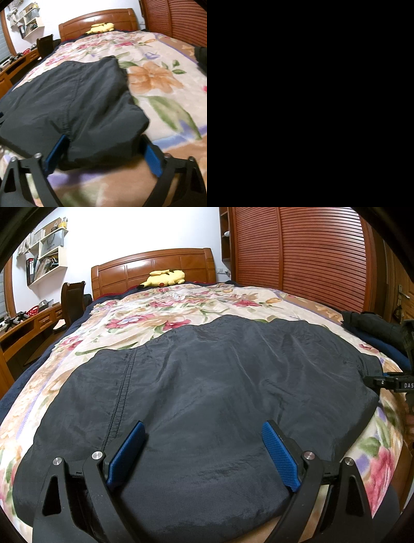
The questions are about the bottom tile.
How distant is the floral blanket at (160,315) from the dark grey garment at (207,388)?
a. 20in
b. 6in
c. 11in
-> a
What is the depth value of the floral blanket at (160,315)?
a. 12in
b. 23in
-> b
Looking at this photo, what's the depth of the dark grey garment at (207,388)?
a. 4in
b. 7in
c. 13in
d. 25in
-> b
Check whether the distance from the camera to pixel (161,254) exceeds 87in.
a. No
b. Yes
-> a
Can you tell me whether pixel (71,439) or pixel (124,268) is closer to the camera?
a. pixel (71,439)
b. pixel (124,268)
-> a
